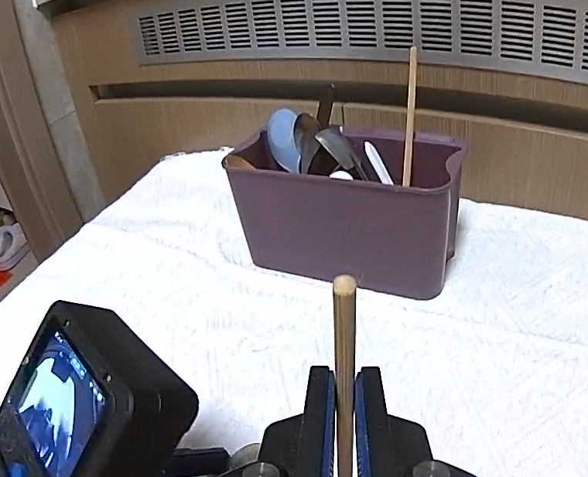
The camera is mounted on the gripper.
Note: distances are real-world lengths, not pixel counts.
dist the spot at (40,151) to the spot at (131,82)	0.201 m
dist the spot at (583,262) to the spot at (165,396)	0.381 m
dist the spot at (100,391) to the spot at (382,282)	0.277 m
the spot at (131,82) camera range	0.664 m
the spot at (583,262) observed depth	0.373 m
